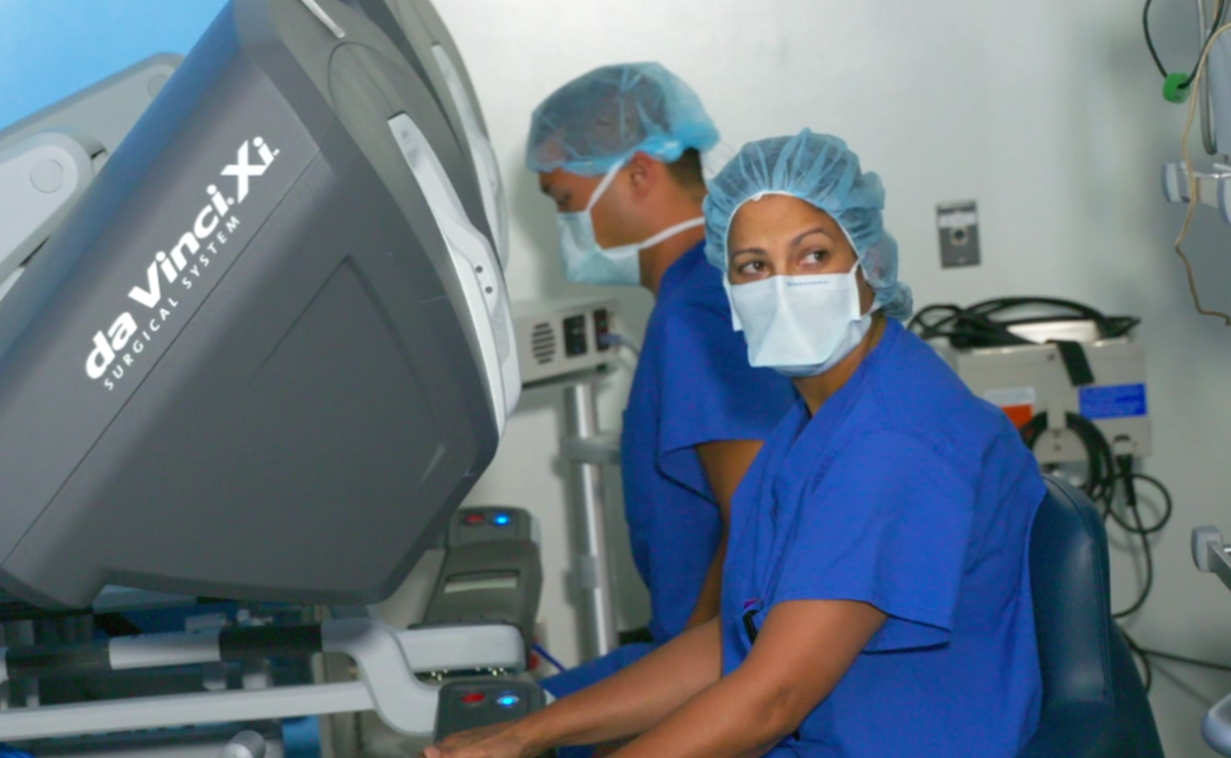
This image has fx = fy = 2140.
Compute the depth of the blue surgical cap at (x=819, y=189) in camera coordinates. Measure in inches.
92.2 in or so.
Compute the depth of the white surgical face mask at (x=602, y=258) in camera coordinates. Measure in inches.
116.1 in or so.
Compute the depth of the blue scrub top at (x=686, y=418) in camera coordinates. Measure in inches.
103.0 in or so.
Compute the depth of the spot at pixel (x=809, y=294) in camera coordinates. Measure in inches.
92.1 in or so.
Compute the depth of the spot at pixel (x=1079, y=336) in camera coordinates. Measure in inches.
135.0 in or so.
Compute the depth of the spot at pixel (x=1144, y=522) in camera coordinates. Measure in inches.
139.6 in or so.
